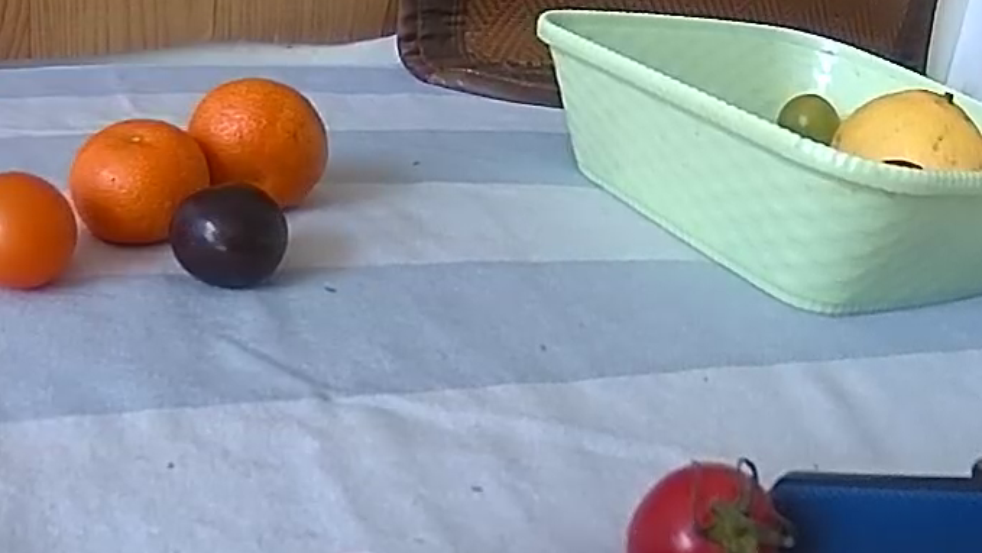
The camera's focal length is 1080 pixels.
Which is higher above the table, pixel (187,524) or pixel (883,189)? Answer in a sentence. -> It's pixel (883,189).
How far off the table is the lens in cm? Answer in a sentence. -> It's 12.9 centimetres up.
